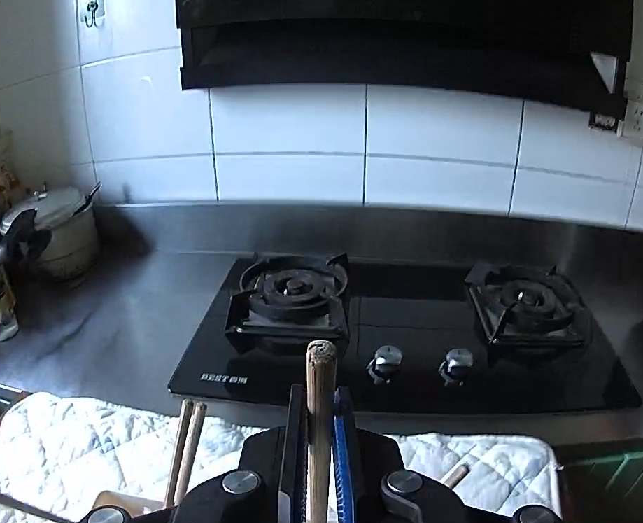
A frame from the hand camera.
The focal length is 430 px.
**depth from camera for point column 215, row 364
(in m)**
0.652 m.

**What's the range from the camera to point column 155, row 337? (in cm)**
Estimated at 71.4 cm.

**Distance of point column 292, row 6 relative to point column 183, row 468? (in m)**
Just about 0.745 m.

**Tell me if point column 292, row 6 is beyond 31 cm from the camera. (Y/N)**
Y

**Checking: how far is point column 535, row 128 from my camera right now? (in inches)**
Its depth is about 32.3 in.

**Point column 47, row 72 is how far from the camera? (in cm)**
85.8 cm.

